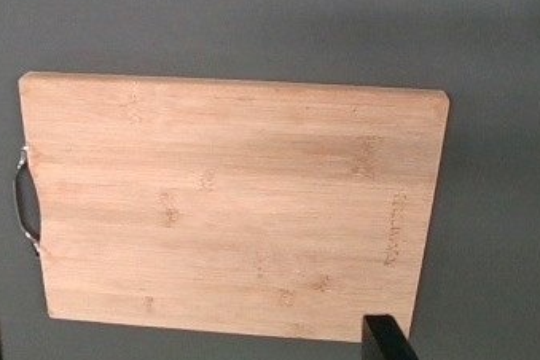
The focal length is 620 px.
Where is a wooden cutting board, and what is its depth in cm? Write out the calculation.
Position in the image: (241, 207)
Opposite edges: (39, 198), (429, 217)
Size in the image = sqrt((429 - 39)^2 + (217 - 198)^2) = 390 px
Real size ≈ 32.2 cm
Distance from the camera = focal length * real size / size in the image = 620 * 32.2 / 390 = 51.2 cm
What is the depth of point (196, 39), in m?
0.468
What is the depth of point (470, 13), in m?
0.443
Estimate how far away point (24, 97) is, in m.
0.486
